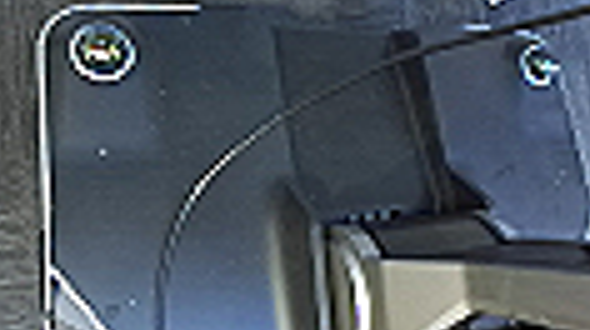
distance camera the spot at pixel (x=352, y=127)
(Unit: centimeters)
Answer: 53.8 centimeters
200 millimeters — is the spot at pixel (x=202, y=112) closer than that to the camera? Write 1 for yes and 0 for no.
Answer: 0
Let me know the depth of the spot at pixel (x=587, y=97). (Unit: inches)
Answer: 41.6 inches
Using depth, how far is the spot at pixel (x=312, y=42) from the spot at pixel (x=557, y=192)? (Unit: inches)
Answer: 14.5 inches
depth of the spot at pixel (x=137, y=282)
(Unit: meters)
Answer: 0.390 meters
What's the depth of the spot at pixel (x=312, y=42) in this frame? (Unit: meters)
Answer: 0.562 meters
